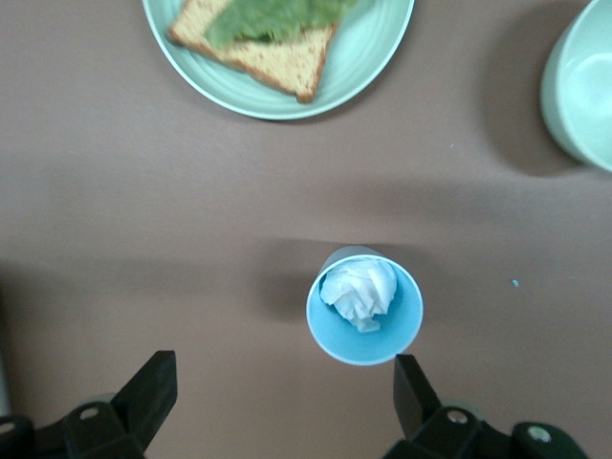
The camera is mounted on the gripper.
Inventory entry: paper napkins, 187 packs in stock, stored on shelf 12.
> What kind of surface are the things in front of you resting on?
A plain brownish-grey tabletop.
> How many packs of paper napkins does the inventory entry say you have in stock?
The entry lists 187 packs of paper napkins in stock.
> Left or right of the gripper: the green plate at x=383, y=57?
right
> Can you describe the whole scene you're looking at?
I'm looking down at a brownish-grey surface with a blue cup holding a crumpled white tissue near the middle. At the top is a pale green plate with a slice of bread and a green leafy piece on it, and a pale green bowl is partly visible at the right edge. My two black gripper fingers show at the bottom.
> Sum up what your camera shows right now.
A view from above of a blue cup with a crumpled white tissue inside, a plate of bread with a leafy green topping, and part of a bowl, with black gripper fingers at the bottom.
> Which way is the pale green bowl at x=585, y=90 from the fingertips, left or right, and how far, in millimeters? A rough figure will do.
226 millimeters right
